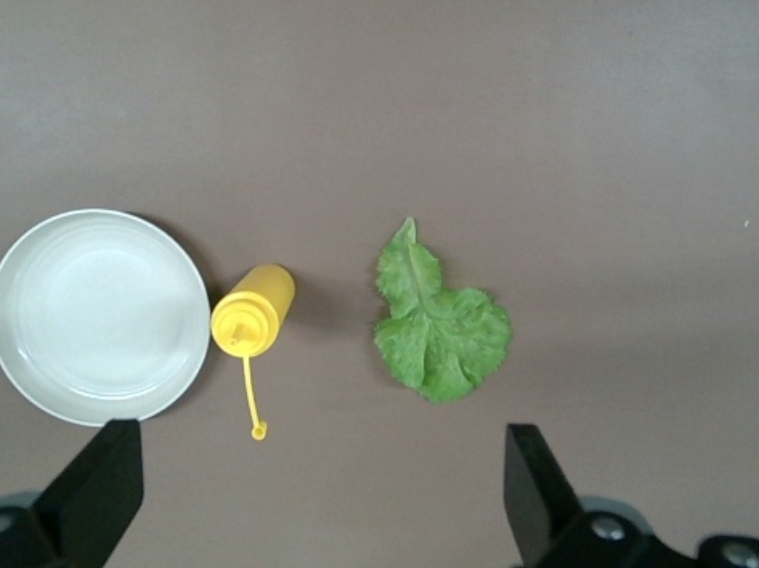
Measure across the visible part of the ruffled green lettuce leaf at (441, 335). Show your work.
True size ≈ 14.3 cm
Opposite edges: (376, 272), (486, 378)
Size in pixels = √((486 - 376)² + (378 - 272)²) = 153 px
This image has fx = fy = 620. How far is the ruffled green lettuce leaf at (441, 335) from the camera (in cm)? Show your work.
Depth = focal length · true size / size in pixels = 620 · 14.3 / 153 = 57.9 cm
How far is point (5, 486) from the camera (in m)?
0.592
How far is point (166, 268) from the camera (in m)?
0.569
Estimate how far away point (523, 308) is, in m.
0.583
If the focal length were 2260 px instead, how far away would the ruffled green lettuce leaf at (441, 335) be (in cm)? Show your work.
Depth = focal length · true size / size in pixels = 2260 · 14.3 / 153 = 211.2 cm
